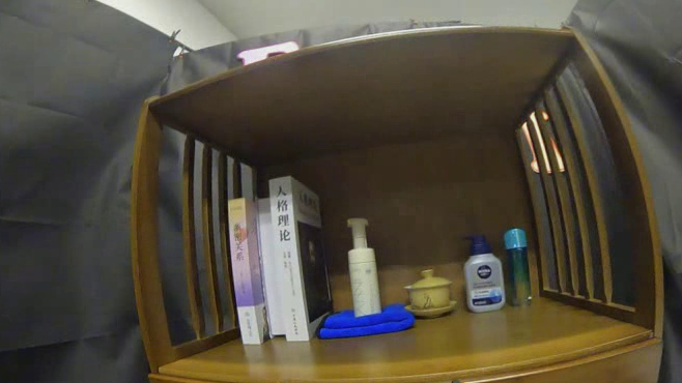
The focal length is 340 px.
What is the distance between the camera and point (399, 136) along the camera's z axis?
0.633 metres

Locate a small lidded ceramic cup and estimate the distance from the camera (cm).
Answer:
[431, 294], 49.8 cm

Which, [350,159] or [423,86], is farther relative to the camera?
[350,159]

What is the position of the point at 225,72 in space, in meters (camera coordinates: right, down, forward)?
(-0.142, -0.173, 0.380)

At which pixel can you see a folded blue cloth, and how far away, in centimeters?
[366,322], 43.3 centimeters

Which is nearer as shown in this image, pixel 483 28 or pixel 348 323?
pixel 483 28

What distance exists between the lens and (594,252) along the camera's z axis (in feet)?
1.141

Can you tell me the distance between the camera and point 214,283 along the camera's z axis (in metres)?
0.465

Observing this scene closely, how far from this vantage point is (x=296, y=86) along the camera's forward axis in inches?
16.83

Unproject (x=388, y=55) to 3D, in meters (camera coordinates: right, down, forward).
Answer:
(0.050, -0.189, 0.372)

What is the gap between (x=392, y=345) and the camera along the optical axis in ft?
1.152

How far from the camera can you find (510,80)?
0.419 meters

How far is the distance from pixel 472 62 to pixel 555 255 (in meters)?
0.362

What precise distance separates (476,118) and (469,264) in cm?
29.4

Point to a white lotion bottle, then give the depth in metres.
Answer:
[485,276], 0.489 metres

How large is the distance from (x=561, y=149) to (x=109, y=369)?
111.8 cm

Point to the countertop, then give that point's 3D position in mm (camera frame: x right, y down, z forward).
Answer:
(449, 337), at (126, 193, 347)

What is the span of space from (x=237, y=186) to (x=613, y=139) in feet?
1.923

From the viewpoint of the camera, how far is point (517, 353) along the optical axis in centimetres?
24.4

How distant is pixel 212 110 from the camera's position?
45.2 centimetres

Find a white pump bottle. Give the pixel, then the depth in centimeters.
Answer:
[364, 268], 52.1 centimeters

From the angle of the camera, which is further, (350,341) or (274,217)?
(274,217)
